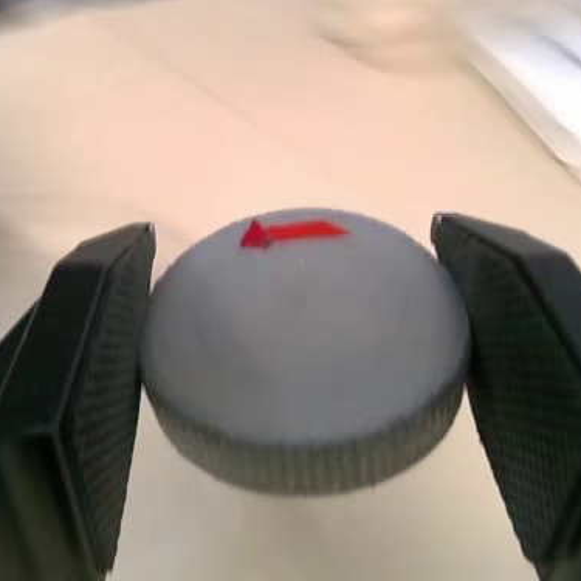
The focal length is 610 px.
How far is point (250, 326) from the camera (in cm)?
8.2
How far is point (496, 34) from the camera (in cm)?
47.8
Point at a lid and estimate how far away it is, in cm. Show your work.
Location: (304, 350)
Edge pixels: (141, 352), (468, 352)
Size in the image = 468 - 141 = 327 px
True size ~ 4.3 cm
Depth = focal length * true size / size in the image = 610 * 4.3 / 327 = 8.0 cm
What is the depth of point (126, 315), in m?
0.078
